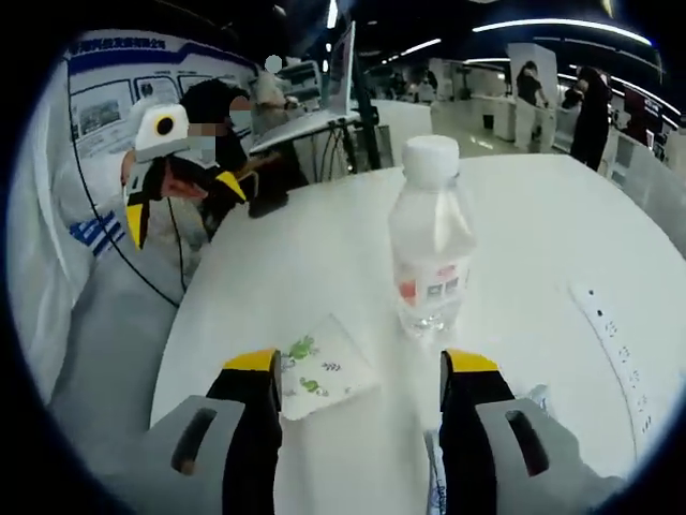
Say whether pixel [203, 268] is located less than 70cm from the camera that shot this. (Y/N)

Y

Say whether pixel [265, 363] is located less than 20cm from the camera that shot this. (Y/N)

Y

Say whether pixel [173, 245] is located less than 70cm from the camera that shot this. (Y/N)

Y

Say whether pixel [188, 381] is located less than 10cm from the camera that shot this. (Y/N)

N

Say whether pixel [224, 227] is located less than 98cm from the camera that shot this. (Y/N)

Y

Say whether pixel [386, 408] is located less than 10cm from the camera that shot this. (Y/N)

N

